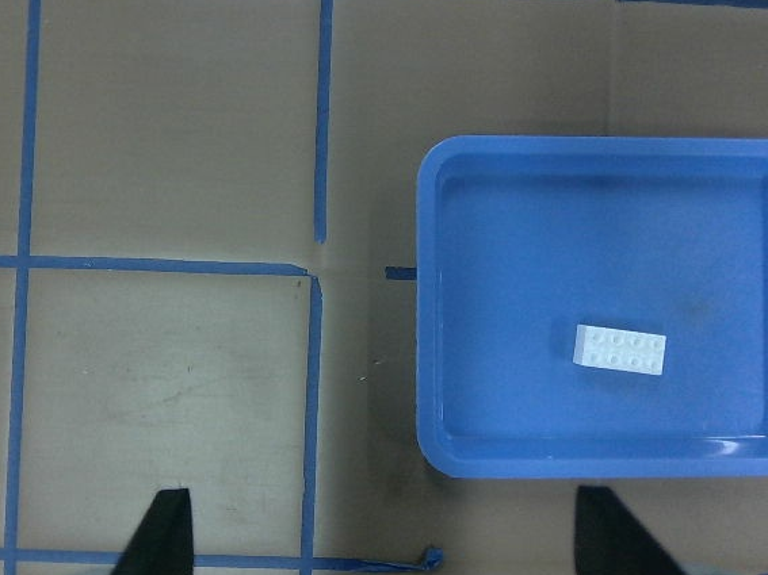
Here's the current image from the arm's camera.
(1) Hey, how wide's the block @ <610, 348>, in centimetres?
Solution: about 3.1 cm
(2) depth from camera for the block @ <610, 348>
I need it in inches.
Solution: about 19.6 in
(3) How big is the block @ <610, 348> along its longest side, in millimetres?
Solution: about 69 mm
